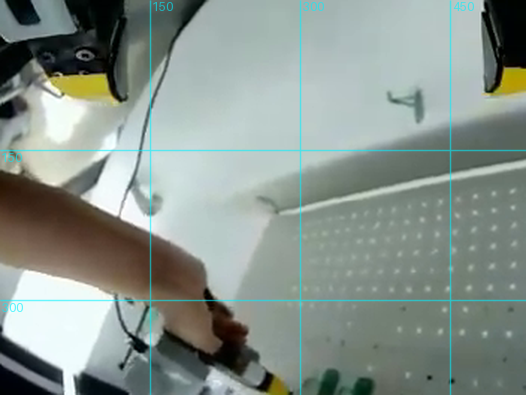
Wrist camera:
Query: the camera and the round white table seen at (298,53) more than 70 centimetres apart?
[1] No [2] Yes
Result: 1
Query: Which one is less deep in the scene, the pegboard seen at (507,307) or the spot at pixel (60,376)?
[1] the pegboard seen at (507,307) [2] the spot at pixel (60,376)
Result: 1
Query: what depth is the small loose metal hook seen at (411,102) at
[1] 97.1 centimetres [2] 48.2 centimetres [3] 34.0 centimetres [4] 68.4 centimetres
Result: 3
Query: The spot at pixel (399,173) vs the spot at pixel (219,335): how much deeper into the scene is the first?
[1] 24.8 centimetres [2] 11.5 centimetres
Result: 2
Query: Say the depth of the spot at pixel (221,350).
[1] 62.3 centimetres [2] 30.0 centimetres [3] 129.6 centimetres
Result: 2
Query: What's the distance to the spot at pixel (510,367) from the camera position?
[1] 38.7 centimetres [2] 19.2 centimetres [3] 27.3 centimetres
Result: 2
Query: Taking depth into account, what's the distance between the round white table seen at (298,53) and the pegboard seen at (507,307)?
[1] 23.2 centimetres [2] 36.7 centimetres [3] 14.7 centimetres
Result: 2
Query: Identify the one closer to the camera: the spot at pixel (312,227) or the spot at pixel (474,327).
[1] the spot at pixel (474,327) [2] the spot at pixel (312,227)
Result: 1
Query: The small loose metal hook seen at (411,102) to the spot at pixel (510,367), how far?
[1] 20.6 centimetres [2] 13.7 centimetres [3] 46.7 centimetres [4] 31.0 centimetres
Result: 4
